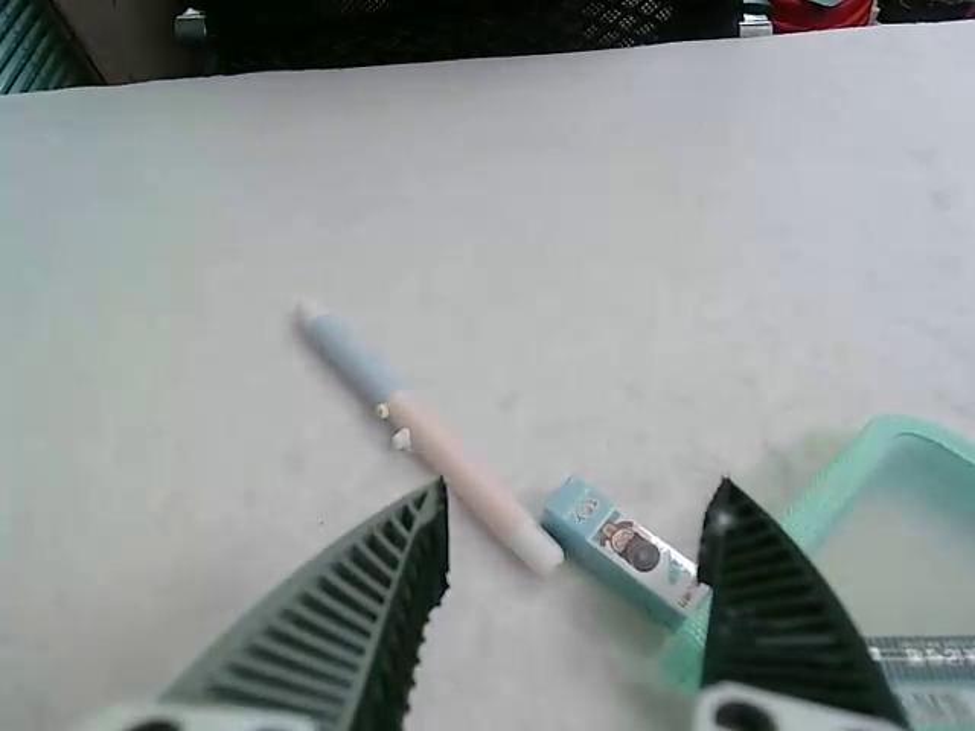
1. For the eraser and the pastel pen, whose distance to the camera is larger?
The pastel pen is the more distant one.
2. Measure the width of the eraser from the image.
Approximately 1.9 cm.
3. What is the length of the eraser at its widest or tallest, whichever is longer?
4.8 cm.
